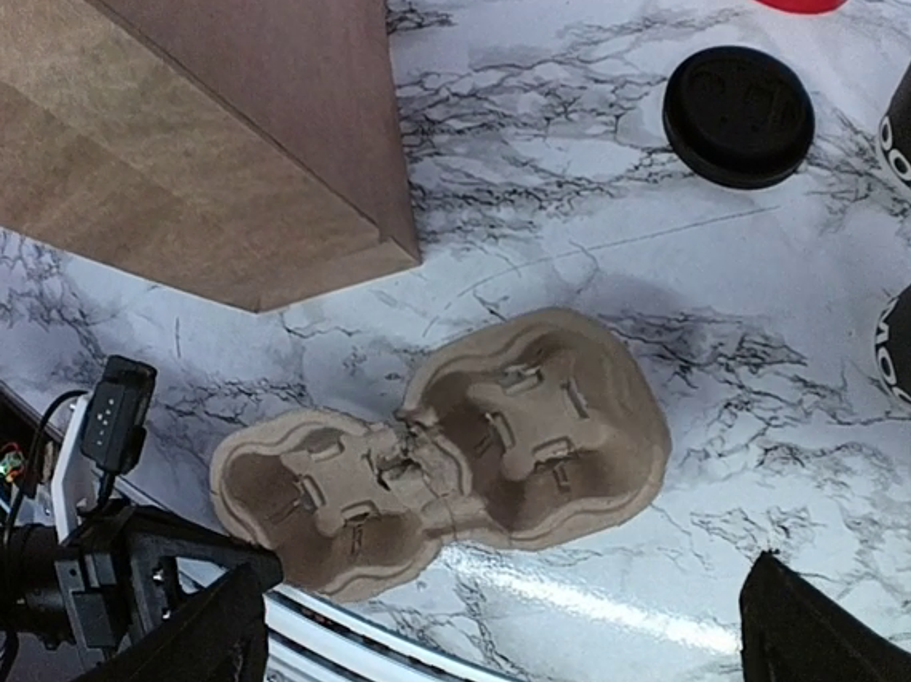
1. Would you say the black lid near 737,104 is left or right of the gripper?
right
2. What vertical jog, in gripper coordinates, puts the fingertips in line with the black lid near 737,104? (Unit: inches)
3.1 up
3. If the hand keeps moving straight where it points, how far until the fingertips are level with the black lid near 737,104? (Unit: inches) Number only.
8.9
